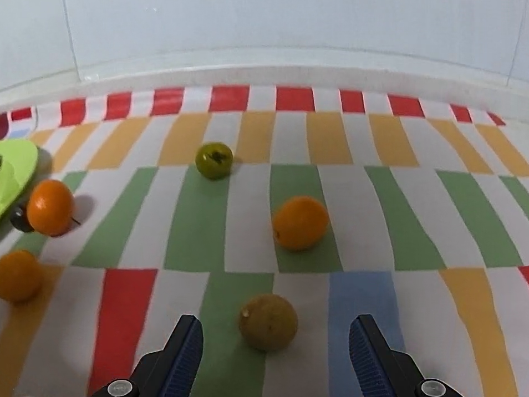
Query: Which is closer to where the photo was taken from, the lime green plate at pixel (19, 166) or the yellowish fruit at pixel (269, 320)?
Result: The yellowish fruit.
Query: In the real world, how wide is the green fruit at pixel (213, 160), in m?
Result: Roughly 0.029m.
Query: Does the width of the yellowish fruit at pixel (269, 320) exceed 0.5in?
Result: Yes.
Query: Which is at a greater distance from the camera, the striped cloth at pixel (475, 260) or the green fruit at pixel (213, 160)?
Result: The green fruit.
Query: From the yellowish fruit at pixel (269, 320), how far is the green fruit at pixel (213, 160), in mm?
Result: Roughly 145mm.
